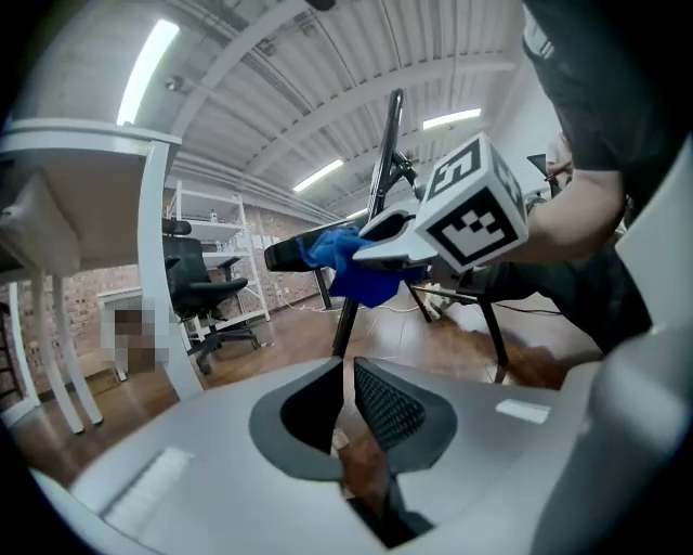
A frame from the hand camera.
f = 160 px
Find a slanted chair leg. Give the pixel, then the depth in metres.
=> column 347, row 321, 0.27 m
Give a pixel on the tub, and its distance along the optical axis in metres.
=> I don't see the tub anywhere in the frame.
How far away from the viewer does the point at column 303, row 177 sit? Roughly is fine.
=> 3.61 m
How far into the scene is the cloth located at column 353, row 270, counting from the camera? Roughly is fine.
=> 0.22 m
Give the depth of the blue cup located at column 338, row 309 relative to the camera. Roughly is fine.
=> I can't spot any blue cup.
